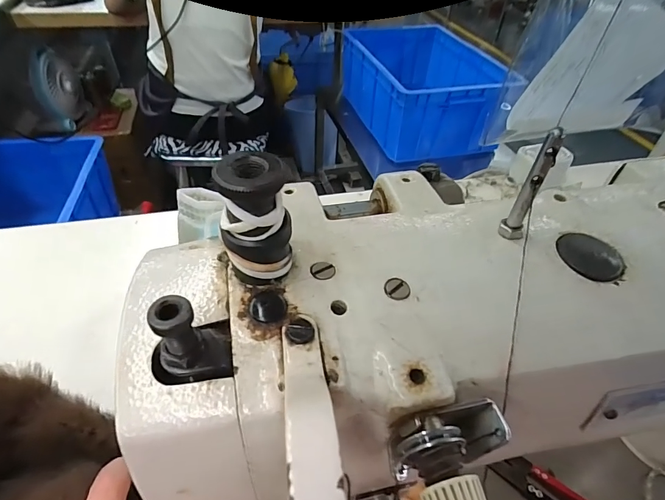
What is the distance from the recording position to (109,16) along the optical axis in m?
1.128

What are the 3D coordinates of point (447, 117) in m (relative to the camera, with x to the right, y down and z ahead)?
(0.309, -0.356, 1.012)

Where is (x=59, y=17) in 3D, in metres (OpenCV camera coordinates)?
(-0.817, -0.694, 1.126)

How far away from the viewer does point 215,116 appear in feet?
3.448

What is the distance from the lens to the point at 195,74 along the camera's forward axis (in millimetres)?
1009

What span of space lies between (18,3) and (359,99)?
41.15 inches

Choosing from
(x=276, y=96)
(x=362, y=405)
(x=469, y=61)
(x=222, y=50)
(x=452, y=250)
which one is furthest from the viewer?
(x=276, y=96)

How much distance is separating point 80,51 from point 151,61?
5.377 ft

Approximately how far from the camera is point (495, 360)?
0.105 metres

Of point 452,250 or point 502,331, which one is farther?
point 452,250

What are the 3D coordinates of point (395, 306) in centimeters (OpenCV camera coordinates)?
(1.9, 1.7, 11.2)

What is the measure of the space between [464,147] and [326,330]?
43.69 inches

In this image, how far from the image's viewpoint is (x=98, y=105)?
1400mm

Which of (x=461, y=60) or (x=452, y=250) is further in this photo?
(x=461, y=60)

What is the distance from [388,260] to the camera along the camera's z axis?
0.124 m

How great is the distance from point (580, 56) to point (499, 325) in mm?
503

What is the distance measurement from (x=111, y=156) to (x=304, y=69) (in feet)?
3.437

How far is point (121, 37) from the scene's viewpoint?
2.225 metres

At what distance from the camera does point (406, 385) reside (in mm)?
97

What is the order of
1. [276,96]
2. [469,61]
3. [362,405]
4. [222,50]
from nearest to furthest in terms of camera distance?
[362,405], [222,50], [469,61], [276,96]

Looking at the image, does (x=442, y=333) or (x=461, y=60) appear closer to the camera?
(x=442, y=333)

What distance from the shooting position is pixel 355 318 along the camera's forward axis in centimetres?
10.8
